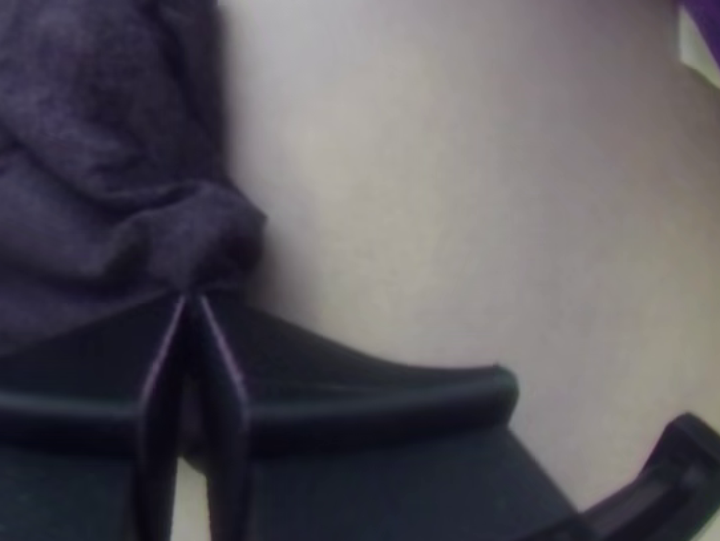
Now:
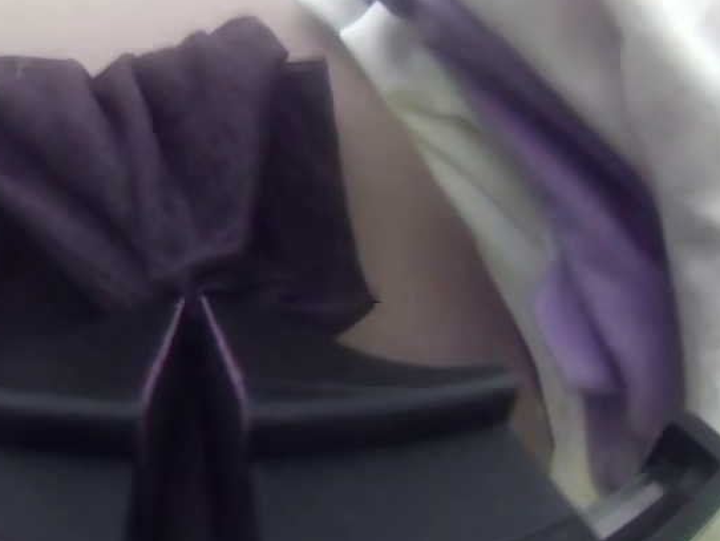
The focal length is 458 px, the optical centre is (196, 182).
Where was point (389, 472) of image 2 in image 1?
on the gripper
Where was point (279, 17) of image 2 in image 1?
out of view
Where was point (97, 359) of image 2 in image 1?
on the gripper
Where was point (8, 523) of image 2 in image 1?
on the gripper
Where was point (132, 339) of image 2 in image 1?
on the gripper
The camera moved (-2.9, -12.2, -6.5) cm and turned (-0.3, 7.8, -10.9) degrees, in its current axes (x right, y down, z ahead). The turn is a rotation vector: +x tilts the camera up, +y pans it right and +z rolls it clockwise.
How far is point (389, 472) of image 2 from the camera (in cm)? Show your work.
Same point in image 1: it moves with the camera, so can't triangulate
Depth ≈ 3.5 cm
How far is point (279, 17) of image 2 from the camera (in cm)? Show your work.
Same point in image 1: out of view, so can't triangulate
Depth ≈ 20.8 cm
